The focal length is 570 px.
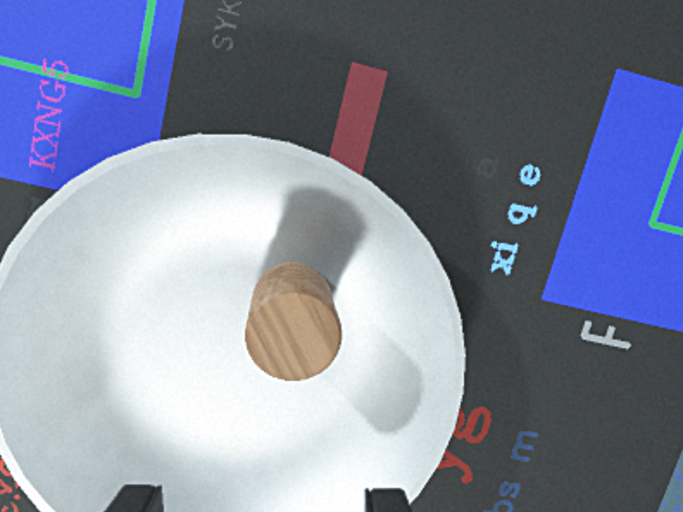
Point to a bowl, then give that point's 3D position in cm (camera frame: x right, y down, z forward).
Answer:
[175, 374], at (-5.7, 4.1, 19.2)

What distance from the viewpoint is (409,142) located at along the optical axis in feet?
0.620

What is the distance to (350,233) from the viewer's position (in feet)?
0.588

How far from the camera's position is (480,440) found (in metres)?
0.212

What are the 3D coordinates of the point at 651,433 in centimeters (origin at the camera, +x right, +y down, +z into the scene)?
(11.9, 6.9, 21.9)

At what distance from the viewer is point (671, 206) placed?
20.2 centimetres

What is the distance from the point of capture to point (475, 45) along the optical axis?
18.5 cm

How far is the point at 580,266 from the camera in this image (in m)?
0.203

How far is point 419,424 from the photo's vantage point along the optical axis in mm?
186

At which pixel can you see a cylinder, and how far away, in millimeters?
[292, 323], 153 millimeters

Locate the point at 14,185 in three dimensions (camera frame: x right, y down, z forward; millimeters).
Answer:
(-104, -22, 179)

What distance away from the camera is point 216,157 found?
0.532 ft
